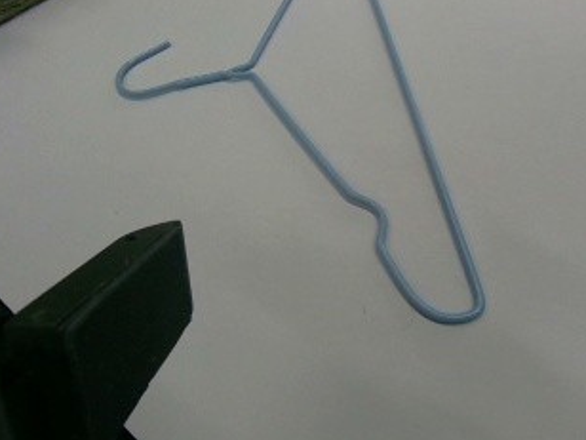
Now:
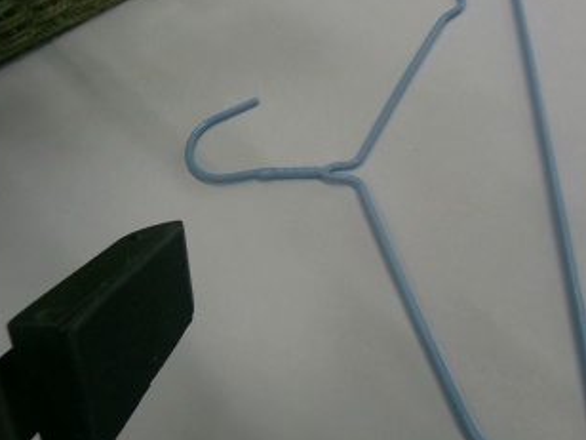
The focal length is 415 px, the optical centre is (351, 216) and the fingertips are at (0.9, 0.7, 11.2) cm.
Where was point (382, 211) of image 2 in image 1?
[275, 91]
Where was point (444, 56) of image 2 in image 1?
out of view
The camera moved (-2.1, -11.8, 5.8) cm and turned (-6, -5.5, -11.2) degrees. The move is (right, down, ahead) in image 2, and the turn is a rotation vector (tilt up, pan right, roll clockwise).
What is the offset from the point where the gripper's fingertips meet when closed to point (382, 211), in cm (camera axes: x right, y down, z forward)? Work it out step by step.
In image 1: (275, 91)
Lens distortion: small
Without the rotation = (275, 91) rotated by (6, 5.5, 11.2) degrees = (344, 35)
Shift in y = 35 − 211 = -176 px
Pixels from centre = 35 − 216 = -181 px
Depth = (focal length × move down − pixels from centre × move ahead) ÷ shift = (415 × (-11.8) − (-181) × 5.8) ÷ (-176) = (-4897 − (-1049.8)) ÷ (-176) = -3847.2 ÷ (-176) = 21.9 cm
Right of the camera = (x − centre x) × depth ÷ focal length = (382 − 351) × 21.9 ÷ 415 = 1.6 cm
Down from the camera = (y − centre y) × depth ÷ focal length = (211 − 216) × 21.9 ÷ 415 = -0.3 cm
From the fingertips = (right, down, depth) − fingertips = (1.6, -0.3, 21.9) − (0.9, 0.7, 11.2) = (0.7, -1.0, 10.7) cm
If I closed now, would that point be between the fingertips? no
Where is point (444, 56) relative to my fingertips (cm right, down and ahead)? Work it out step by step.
In image 1: out of view, so can't triangulate
Estimated depth ≈ 25.8 cm
Right of the camera = (x − centre x) × depth ÷ focal length = (444 − 351) × 25.8 ÷ 415 = 5.8 cm
Down from the camera = (y − centre y) × depth ÷ focal length = (56 − 216) × 25.8 ÷ 415 = -9.9 cm
From the fingertips = (right, down, depth) − fingertips = (5.8, -9.9, 25.8) − (0.9, 0.7, 11.2) = (4.9, -10.6, 14.6) cm
If I closed now, would that point be between the fingertips? no
